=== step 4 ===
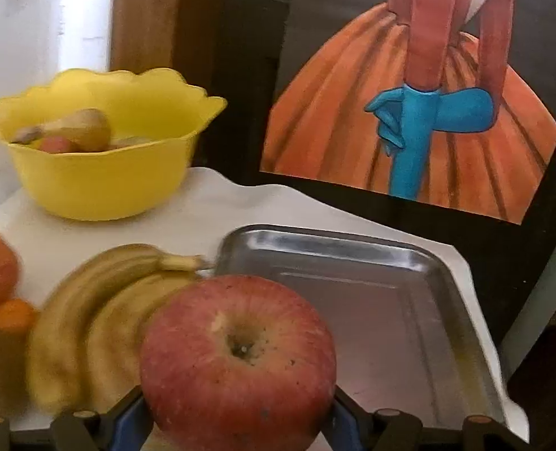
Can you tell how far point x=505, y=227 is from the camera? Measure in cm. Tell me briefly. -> The camera is 83.6 cm from point x=505, y=227.
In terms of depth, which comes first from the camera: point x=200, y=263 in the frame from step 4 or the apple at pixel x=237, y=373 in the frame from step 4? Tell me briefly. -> The apple at pixel x=237, y=373 in the frame from step 4.
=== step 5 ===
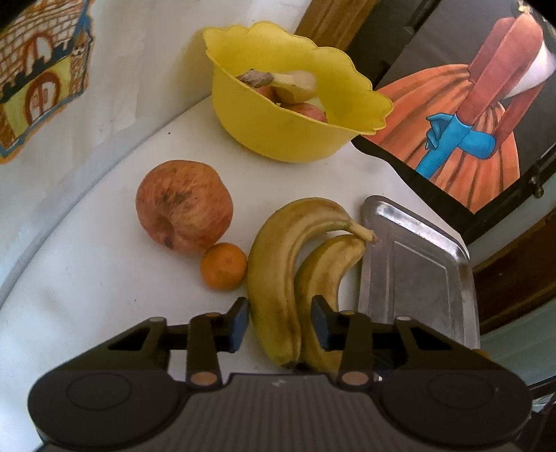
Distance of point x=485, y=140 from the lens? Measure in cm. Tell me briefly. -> About 51.2 cm.
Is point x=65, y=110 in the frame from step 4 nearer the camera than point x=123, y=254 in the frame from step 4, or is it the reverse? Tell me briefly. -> Point x=123, y=254 in the frame from step 4 is closer to the camera.
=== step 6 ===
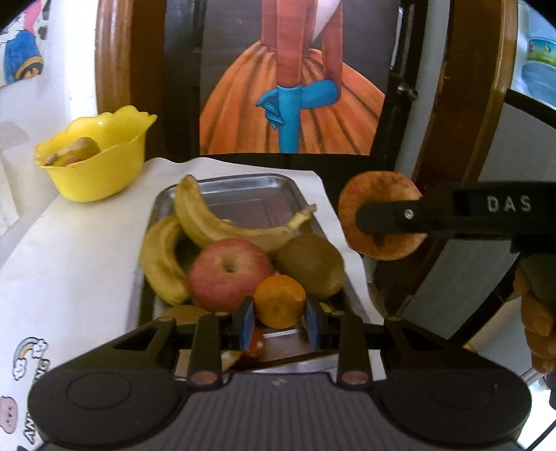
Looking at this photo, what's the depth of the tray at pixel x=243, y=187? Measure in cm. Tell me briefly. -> About 37.9 cm.
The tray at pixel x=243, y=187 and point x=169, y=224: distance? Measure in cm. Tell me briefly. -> approx 15.3 cm
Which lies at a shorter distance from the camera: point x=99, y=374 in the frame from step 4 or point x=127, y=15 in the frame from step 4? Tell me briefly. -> Point x=99, y=374 in the frame from step 4 is nearer.
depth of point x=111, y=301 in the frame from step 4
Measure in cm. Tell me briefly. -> 23.7 cm from the camera.
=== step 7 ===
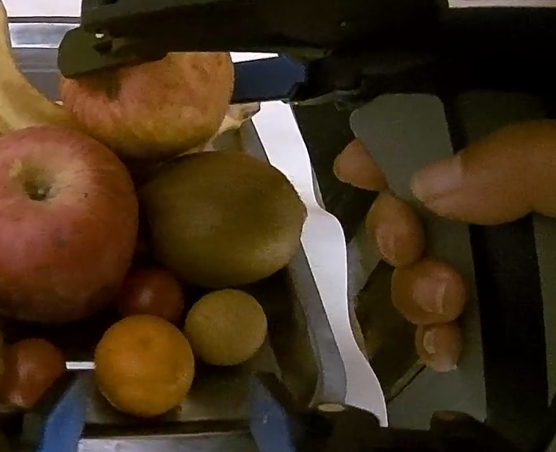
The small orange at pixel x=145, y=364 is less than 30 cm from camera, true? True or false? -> true
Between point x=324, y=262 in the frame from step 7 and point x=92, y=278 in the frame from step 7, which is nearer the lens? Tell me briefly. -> Going with point x=92, y=278 in the frame from step 7.
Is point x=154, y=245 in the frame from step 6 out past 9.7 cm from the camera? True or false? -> true
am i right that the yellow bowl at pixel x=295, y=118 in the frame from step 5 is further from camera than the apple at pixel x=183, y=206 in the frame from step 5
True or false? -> true
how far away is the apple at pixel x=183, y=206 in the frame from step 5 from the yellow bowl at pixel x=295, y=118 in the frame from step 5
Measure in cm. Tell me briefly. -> approx 11.0 cm
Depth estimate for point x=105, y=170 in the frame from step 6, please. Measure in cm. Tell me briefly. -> The depth is 28.5 cm.
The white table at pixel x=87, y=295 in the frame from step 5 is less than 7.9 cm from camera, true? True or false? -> false
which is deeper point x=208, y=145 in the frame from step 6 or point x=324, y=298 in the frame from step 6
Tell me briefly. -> Point x=208, y=145 in the frame from step 6 is more distant.
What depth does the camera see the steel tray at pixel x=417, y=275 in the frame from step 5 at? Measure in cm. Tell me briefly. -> Looks like 27.5 cm.
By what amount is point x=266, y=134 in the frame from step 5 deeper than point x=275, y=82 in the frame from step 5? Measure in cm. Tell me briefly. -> Something like 5.1 cm.
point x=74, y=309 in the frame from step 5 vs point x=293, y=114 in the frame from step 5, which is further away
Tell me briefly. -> Point x=293, y=114 in the frame from step 5 is the more distant one.
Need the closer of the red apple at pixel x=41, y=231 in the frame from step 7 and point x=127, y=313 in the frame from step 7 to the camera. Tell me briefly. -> The red apple at pixel x=41, y=231 in the frame from step 7, it seems.
